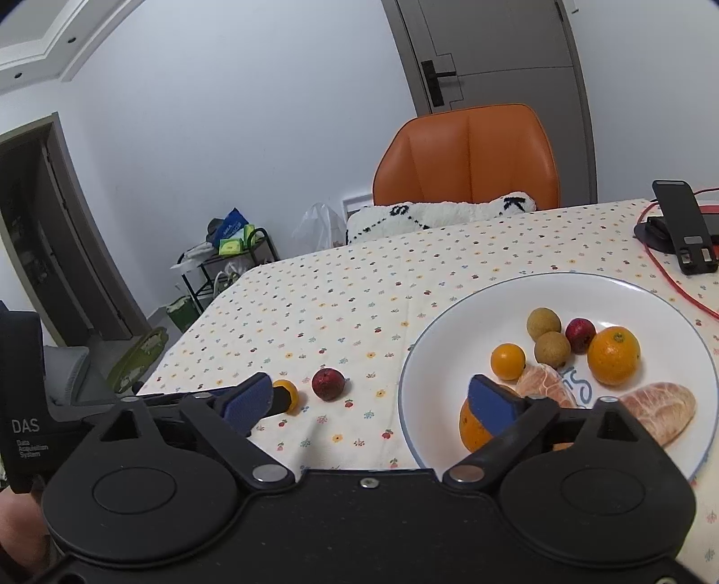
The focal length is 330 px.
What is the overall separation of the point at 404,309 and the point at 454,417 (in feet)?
0.506

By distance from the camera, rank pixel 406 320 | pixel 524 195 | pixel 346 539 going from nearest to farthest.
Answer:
pixel 346 539
pixel 406 320
pixel 524 195

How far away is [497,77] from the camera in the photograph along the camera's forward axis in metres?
1.270

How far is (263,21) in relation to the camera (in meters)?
1.252

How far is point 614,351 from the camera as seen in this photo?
16.5cm

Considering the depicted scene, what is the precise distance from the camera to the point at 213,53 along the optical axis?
1362 mm

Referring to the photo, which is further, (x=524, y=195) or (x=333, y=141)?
(x=333, y=141)

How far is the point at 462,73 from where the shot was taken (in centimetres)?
129.4

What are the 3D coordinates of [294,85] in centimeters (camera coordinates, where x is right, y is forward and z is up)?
(-39.0, 145.4, 108.8)

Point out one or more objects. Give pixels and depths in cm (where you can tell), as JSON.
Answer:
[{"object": "white plate", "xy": [450, 333], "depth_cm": 23.9}, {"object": "small red fruit", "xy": [580, 335], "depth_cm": 20.1}, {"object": "black phone stand", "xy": [685, 229]}]

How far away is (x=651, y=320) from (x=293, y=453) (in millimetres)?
277

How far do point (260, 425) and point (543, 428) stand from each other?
0.778ft

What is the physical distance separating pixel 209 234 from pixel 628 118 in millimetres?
2290

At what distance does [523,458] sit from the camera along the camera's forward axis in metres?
0.063

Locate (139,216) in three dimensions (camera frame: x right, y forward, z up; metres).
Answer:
(-1.720, 2.019, 0.593)

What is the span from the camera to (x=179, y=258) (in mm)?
2150

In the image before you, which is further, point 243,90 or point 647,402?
point 243,90

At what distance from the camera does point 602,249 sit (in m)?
0.319
